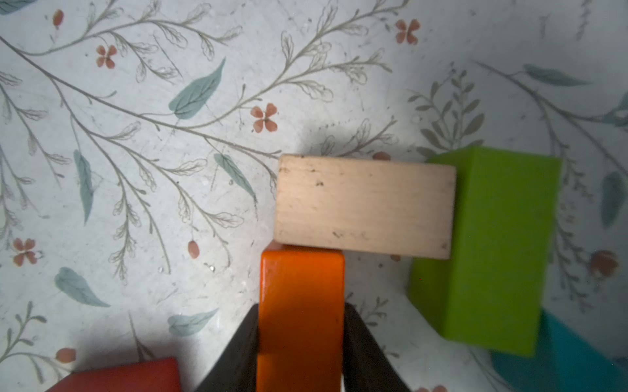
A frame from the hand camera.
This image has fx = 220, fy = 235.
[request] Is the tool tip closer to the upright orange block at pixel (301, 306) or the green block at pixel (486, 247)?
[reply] The upright orange block
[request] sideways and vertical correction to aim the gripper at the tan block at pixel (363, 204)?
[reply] 19 mm to the right, 51 mm up
